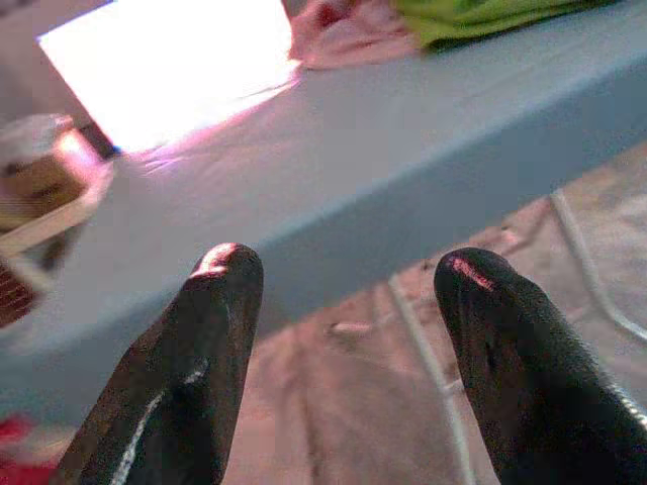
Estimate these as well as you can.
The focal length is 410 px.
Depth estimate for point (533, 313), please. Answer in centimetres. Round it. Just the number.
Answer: 7
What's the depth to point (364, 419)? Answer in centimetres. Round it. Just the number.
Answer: 93
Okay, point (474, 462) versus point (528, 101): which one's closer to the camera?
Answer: point (528, 101)
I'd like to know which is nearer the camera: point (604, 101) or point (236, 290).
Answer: point (236, 290)
